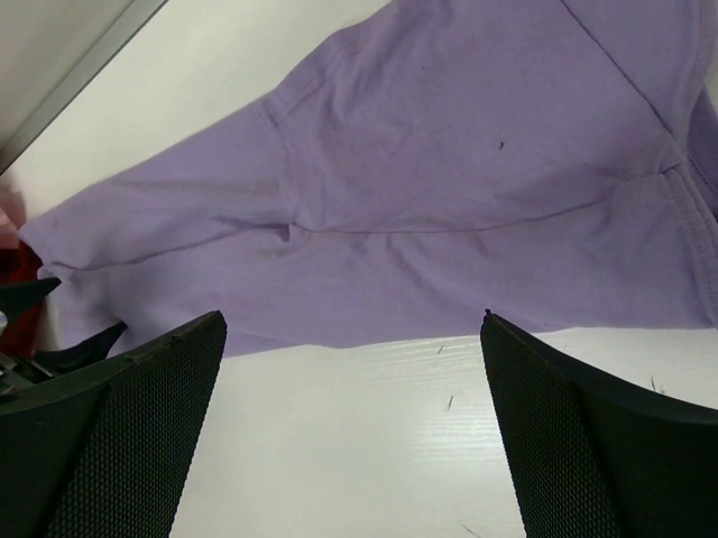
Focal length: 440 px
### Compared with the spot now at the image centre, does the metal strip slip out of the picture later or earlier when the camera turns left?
later

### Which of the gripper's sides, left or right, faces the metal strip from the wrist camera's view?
left

